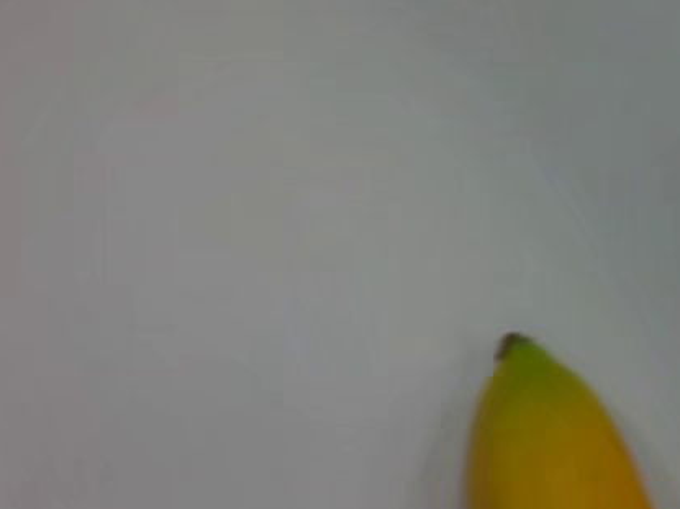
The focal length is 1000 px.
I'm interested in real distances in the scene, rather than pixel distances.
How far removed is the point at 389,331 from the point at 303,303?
22 millimetres

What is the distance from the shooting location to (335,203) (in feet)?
0.841

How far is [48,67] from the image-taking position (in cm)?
29.3

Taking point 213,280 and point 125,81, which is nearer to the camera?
point 213,280

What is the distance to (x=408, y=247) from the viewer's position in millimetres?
247

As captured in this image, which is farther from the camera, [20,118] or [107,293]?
[20,118]

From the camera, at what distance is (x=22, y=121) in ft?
0.916

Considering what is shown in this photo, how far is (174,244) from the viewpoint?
25.0 centimetres

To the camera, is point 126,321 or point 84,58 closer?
point 126,321

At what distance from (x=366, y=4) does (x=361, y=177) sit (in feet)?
0.234

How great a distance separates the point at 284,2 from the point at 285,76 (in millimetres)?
33

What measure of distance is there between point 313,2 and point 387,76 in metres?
0.040

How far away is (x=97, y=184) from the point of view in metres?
0.264

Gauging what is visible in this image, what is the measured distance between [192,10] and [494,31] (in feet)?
0.300

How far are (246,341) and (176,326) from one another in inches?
0.68

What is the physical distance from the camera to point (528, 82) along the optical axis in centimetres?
28.2

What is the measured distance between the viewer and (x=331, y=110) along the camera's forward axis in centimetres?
27.8

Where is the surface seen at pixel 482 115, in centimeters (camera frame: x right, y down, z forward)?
(3.9, -3.9, 27.4)

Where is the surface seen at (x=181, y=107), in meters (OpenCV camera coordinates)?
(-0.044, -0.041, 0.280)

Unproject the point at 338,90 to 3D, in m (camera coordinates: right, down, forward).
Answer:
(0.000, -0.046, 0.282)

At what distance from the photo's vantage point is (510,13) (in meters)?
0.300
